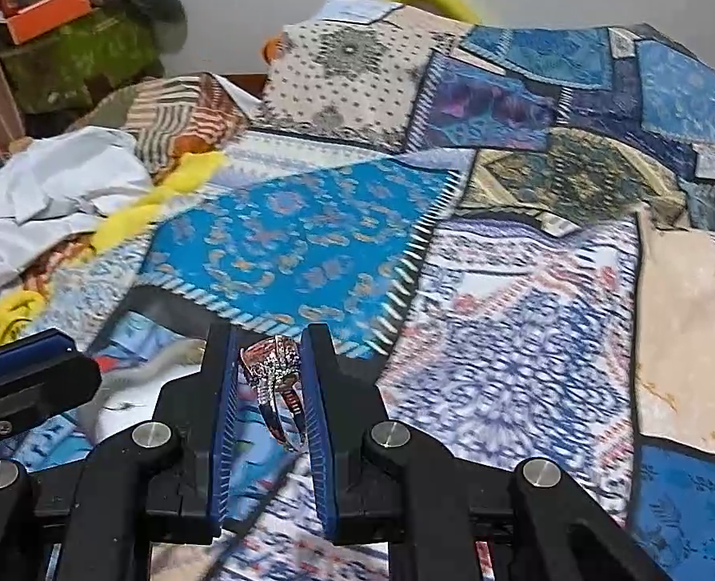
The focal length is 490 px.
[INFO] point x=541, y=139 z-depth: 0.496 m
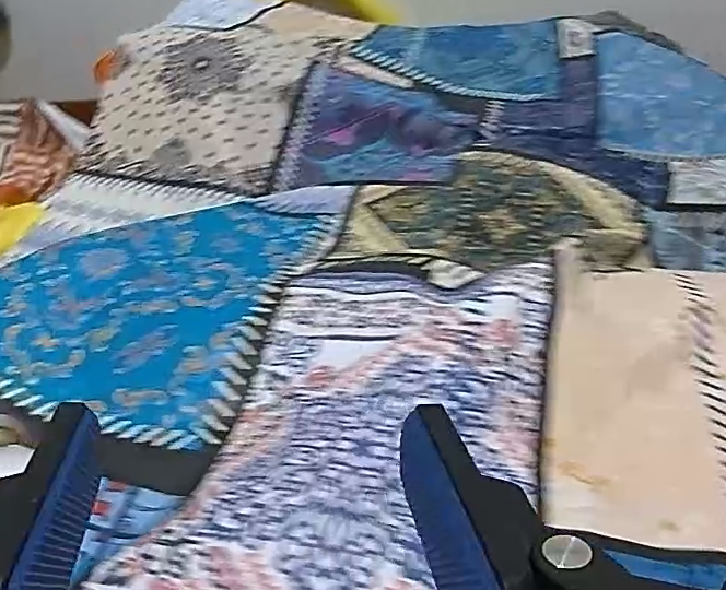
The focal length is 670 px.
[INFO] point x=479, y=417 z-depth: 0.294 m
